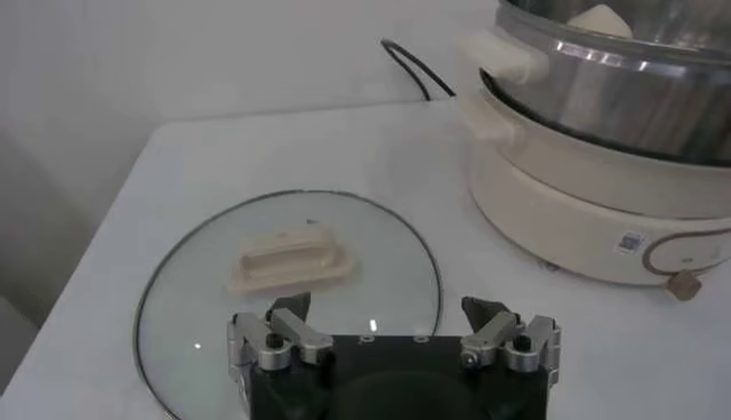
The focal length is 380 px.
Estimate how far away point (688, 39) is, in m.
0.410
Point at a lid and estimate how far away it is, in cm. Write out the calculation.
Position in the image: (384, 300)
Edges: (136, 357), (416, 232)
Span in the image = sqrt((416 - 136)^2 + (357 - 232)^2) = 307 px
Real span: about 29.1 cm
Distance = focal length * real span / span in the image = 380 * 29.1 / 307 = 36.0 cm
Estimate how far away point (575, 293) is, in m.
0.370
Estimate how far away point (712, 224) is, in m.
0.313
